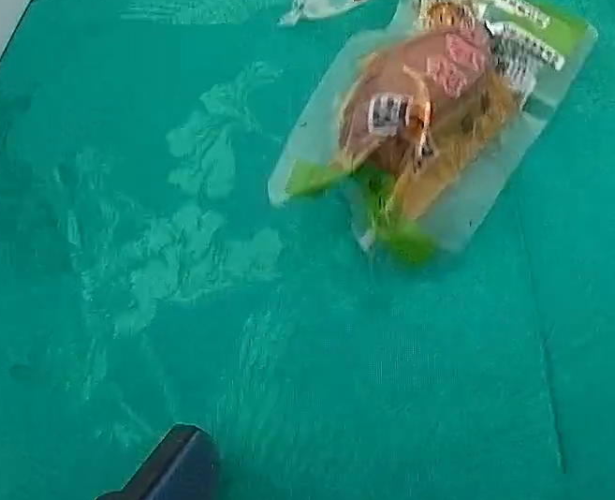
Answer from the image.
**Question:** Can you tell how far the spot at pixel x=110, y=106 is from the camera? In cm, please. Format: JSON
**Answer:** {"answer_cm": 18.7}

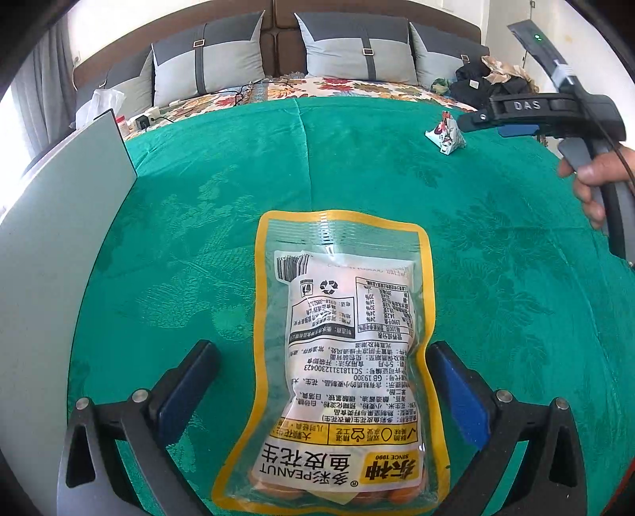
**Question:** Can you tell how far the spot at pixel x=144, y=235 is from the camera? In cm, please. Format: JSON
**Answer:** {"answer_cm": 16.1}

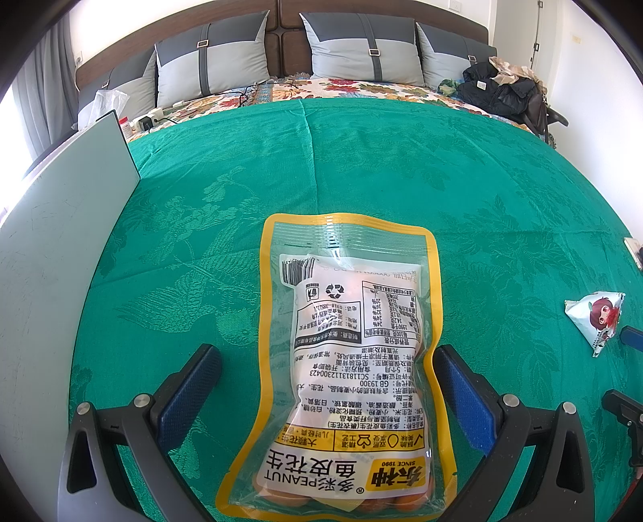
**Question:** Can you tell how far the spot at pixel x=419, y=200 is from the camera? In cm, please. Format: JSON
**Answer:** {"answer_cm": 18.2}

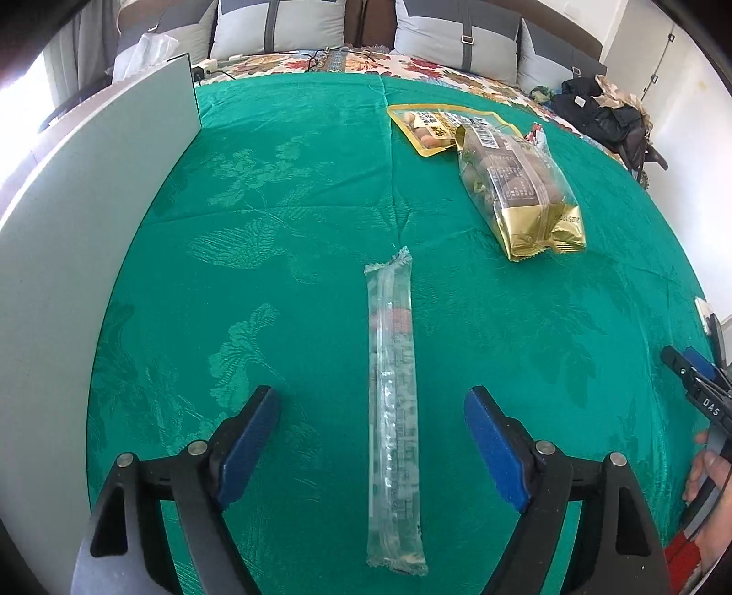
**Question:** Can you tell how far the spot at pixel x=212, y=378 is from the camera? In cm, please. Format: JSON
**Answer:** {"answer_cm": 11.8}

